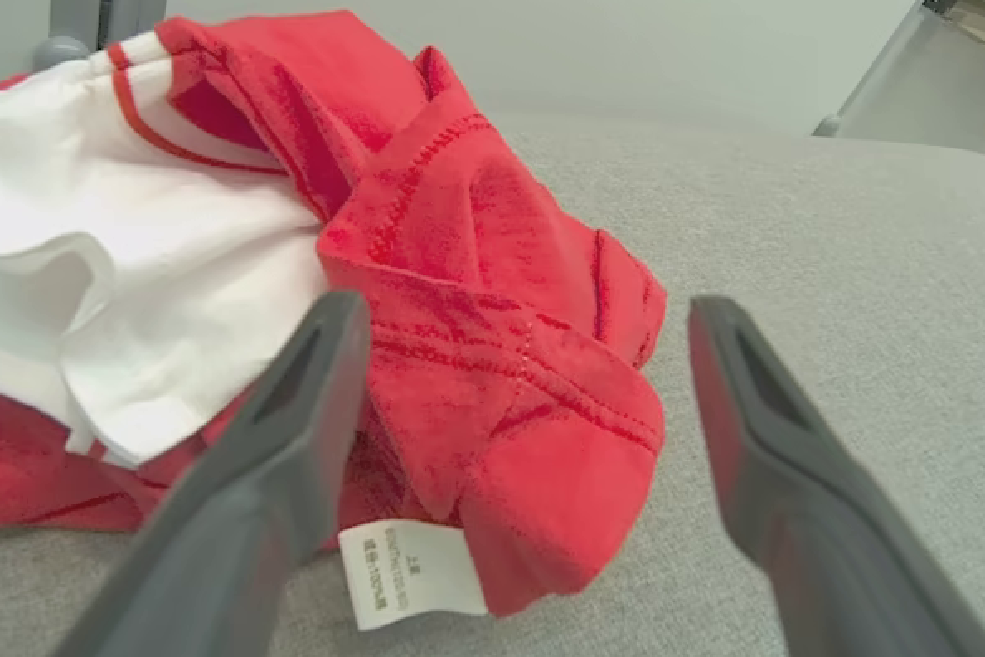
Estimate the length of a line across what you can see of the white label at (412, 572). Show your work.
Actual size ≈ 2.2 cm
Opposite edges: (405, 520), (418, 614)
Size in the image = √((418 − 405)² + (614 − 520)²) = 95 px
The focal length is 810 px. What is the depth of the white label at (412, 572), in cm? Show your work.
Distance = focal length × actual size / size in the image = 810 × 2.2 / 95 = 18.8 cm
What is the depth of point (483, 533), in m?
0.176
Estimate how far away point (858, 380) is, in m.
0.376
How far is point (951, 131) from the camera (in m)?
2.543
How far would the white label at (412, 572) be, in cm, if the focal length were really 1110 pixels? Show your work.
Distance = focal length × actual size / size in the image = 1110 × 2.2 / 95 = 25.7 cm
